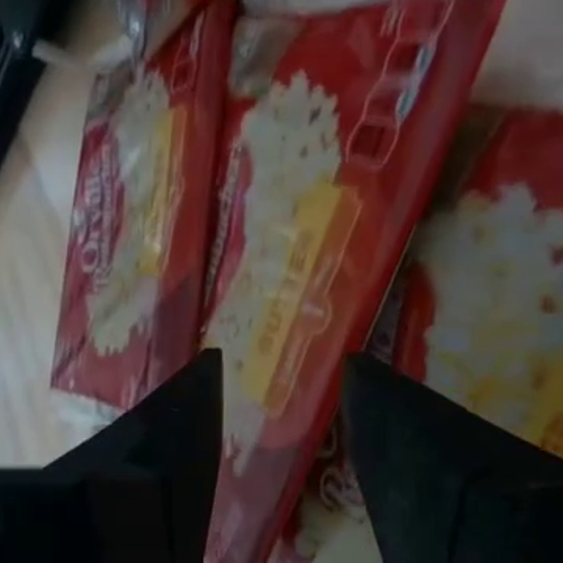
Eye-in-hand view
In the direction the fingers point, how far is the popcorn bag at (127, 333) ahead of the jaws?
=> 8.3 cm
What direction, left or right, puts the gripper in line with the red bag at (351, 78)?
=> right
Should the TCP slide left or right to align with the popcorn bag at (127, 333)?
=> left
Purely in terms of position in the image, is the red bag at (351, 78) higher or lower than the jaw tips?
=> higher
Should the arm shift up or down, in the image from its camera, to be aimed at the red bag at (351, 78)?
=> up
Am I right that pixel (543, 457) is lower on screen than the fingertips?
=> yes
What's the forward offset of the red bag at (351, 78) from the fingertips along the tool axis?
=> 5.2 cm
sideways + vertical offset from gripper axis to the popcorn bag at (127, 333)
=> left: 5.6 cm, then down: 3.0 cm
